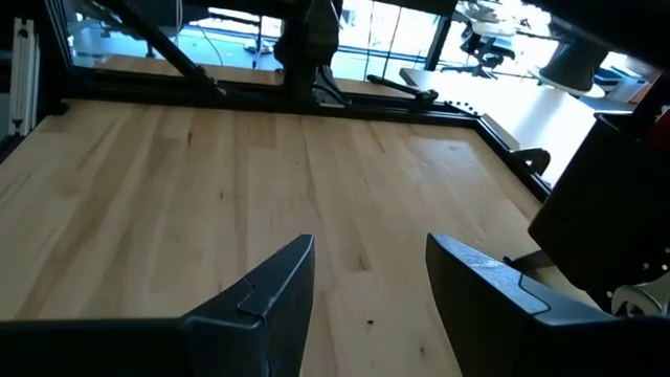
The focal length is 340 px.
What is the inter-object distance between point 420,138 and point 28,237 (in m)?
0.557

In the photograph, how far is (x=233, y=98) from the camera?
57.3cm

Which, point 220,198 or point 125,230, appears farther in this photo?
point 220,198

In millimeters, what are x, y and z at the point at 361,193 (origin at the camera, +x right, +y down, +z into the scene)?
(27, 3, 469)

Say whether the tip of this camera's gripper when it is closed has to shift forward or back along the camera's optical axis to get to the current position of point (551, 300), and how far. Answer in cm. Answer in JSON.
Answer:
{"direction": "back", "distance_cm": 4.5}

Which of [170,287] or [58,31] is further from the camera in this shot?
[58,31]

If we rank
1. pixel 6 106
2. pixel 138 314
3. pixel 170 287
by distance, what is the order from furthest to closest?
pixel 6 106
pixel 170 287
pixel 138 314

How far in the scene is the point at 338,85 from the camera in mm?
736

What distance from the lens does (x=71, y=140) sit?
0.440m

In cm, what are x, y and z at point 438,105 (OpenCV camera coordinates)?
(20.2, -18.1, 71.3)

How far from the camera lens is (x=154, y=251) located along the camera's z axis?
13.17 inches

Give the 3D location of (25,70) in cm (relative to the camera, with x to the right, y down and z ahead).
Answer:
(-41.1, -15.6, 43.8)

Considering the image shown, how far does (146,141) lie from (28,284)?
23.4 centimetres

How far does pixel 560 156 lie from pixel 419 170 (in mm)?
405

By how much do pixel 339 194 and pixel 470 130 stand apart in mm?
382

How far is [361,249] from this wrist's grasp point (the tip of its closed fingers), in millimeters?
284

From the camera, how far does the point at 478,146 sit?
651mm

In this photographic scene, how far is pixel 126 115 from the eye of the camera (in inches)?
19.90

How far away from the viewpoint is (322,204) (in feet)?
1.428

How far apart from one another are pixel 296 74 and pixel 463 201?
0.337 meters

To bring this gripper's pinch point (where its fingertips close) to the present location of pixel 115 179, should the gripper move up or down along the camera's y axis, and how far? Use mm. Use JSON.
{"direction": "up", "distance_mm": 32}

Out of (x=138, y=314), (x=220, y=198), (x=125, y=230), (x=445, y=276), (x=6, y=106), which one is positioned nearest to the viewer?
(x=445, y=276)

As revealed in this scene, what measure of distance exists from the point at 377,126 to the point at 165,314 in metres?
0.465

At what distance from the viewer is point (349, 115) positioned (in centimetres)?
63.2

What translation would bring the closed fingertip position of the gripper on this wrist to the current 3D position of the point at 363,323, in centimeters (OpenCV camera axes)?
(1.0, 10.5, 20.9)

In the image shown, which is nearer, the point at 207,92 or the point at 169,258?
the point at 169,258

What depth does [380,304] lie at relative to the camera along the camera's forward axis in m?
0.338
